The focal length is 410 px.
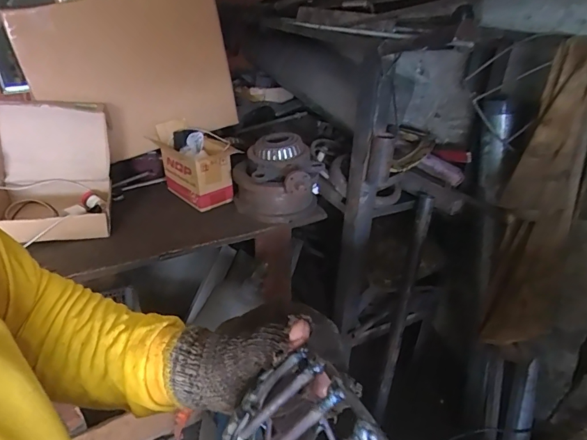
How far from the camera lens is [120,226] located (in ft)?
3.405

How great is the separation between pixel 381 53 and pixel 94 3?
0.881 m

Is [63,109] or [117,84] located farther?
[117,84]

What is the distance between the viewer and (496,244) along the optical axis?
104.7 cm

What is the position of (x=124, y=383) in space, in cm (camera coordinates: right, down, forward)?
(-13.1, 12.6, 30.8)

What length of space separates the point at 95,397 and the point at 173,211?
0.832 metres

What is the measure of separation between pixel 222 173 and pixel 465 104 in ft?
2.297

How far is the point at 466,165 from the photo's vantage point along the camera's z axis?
1126mm

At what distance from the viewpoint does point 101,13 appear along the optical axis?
3.946 feet

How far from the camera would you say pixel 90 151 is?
1041mm

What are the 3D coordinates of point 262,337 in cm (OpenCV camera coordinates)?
(-1.9, 7.2, 25.0)

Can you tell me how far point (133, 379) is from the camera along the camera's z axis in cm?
30.7

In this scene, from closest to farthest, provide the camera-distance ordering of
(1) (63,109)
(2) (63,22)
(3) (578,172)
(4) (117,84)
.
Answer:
1. (3) (578,172)
2. (1) (63,109)
3. (2) (63,22)
4. (4) (117,84)

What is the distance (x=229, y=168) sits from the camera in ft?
3.572

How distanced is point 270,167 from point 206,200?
198 mm

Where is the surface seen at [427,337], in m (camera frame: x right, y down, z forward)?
(0.450, 0.399, 1.449)

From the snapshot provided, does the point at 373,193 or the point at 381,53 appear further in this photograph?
the point at 373,193

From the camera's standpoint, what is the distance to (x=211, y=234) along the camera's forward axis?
0.970 metres

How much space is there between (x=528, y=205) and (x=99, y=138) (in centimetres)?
101.3

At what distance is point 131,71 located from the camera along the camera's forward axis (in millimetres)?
1312

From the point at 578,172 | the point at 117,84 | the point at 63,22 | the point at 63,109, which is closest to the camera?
the point at 578,172

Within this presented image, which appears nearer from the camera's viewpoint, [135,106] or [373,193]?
[373,193]

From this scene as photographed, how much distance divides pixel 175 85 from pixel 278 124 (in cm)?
44.1
